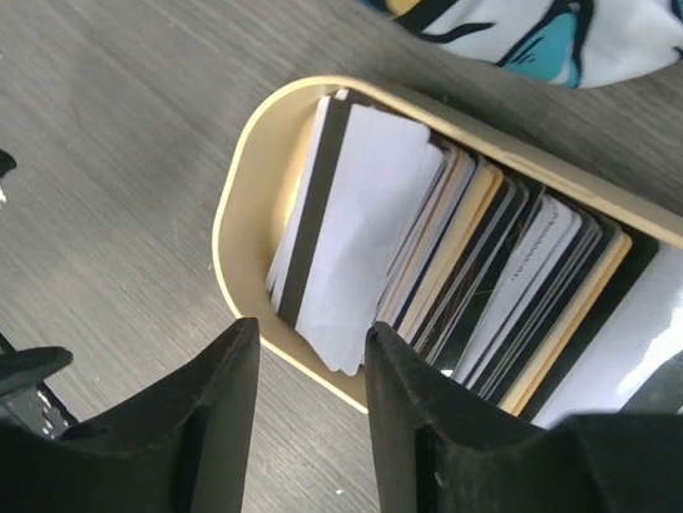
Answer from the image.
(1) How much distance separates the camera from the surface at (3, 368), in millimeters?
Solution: 158 mm
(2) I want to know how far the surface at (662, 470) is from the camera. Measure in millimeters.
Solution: 33 mm
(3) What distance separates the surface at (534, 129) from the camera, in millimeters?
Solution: 185 mm
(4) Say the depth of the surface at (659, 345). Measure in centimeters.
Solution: 17.1 cm
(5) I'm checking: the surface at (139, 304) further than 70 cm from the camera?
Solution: no
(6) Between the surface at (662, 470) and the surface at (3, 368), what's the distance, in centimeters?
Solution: 17.5 cm
